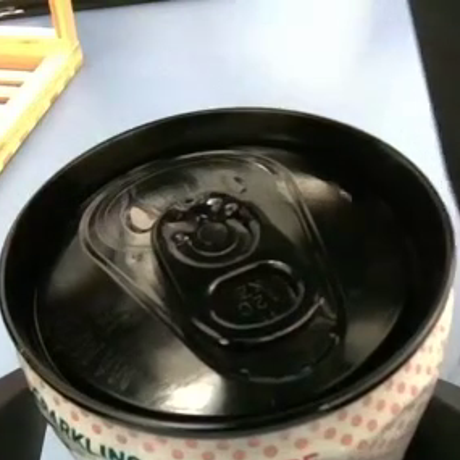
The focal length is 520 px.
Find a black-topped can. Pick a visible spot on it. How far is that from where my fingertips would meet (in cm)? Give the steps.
Where the fingertips would meet: pixel (211, 387), depth ≈ 11.0 cm
Black-topped can: pixel (228, 259), depth ≈ 7.7 cm
Forward = object depth - fingertip depth = 7.7 - 11.0 = -3.3 cm
Right of the fingertips ≈ 0.0 cm
Down from the fingertips ≈ -2.4 cm
Distance = √(forward² + right² + down²) = √((-3.3)² + 0.0² + (-2.4)²) = 4.1 cm
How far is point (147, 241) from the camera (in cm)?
8.2
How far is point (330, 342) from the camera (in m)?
0.069
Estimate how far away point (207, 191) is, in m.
0.087
